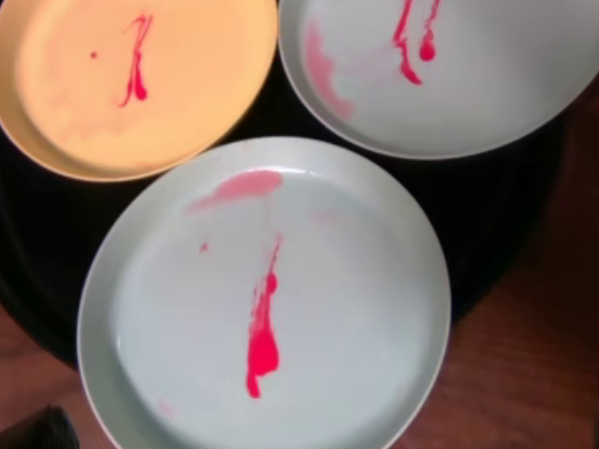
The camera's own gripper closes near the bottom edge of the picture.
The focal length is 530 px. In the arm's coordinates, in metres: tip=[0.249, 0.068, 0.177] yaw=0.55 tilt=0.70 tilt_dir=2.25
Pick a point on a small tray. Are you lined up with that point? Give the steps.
Small tray: pixel (36, 218)
Going straight down, the gripper lands at: (357, 410)
Error right in the image: about -0.196 m
Error up in the image: about 0.107 m
Image right, in the arm's axes = (cos(yaw), sin(yaw)) = (cos(0.55), sin(0.55)) = (0.853, 0.523)
Image up, in the arm's axes = (-sin(yaw), cos(yaw)) = (-0.523, 0.853)
Move = error right * image right + error up * image up = -0.196 * (0.853, 0.523) + 0.107 * (-0.523, 0.853) = (-0.223, -0.011) m
Target = tip + move = (0.249, 0.068) + (-0.223, -0.011) = (0.026, 0.057) m
Distance to move = sqrt((-0.223)^2 + (-0.011)^2) = 0.223 m
Lined up (within 0.02 m)? 0.223 >= 0.02, so no
